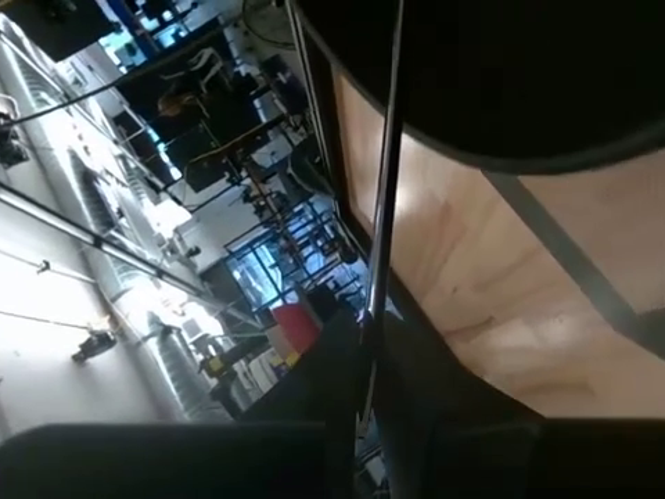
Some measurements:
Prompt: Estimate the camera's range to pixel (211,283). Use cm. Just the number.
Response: 505.4

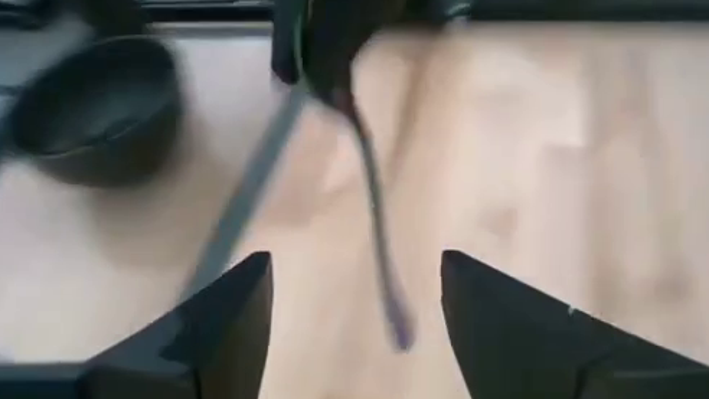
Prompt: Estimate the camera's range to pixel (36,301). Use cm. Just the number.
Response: 31.5

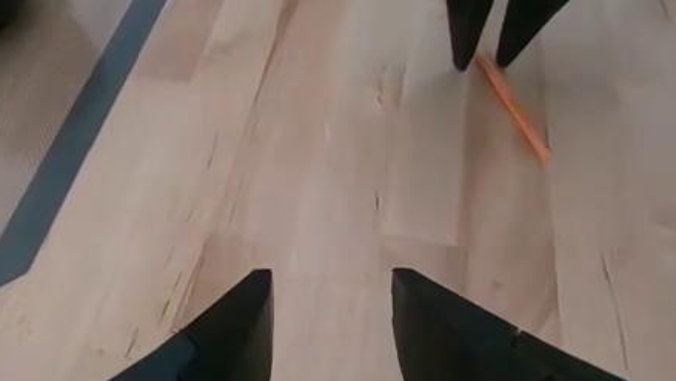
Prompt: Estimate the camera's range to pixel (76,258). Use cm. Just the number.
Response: 25.4

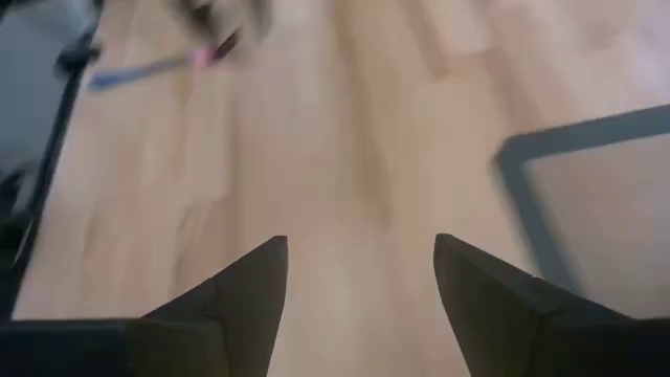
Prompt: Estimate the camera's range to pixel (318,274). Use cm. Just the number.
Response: 25.9

